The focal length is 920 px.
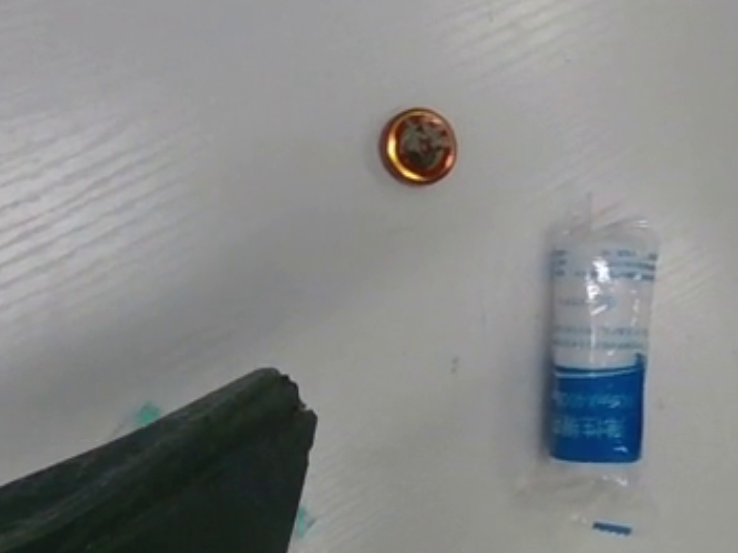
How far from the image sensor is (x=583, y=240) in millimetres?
320

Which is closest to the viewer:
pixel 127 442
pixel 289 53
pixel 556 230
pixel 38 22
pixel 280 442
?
pixel 127 442

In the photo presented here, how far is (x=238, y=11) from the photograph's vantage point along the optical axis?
30.3cm

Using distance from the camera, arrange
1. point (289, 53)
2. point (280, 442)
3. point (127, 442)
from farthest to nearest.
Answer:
point (289, 53), point (280, 442), point (127, 442)

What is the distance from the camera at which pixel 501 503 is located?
0.325m

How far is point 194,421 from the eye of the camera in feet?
0.407

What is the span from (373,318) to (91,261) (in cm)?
8.6

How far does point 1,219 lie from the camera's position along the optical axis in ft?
0.923

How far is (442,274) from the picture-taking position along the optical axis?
1.052ft

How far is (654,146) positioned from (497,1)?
8.4 cm

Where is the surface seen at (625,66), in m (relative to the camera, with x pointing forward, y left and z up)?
(0.346, -0.100, 0.083)

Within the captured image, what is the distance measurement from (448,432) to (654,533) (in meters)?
0.099

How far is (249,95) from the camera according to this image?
11.91 inches

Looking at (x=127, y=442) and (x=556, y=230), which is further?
(x=556, y=230)

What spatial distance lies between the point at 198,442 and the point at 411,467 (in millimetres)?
206

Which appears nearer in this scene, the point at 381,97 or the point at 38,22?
the point at 38,22

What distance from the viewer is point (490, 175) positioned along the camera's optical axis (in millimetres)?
327

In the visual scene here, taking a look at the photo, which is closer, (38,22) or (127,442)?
(127,442)

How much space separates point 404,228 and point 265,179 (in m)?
0.048

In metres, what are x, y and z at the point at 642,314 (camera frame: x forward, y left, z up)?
(0.312, -0.096, -0.013)

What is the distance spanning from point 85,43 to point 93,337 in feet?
0.280

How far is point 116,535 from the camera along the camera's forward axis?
0.098 meters

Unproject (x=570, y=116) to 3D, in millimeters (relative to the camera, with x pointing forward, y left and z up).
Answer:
(338, -76, 60)
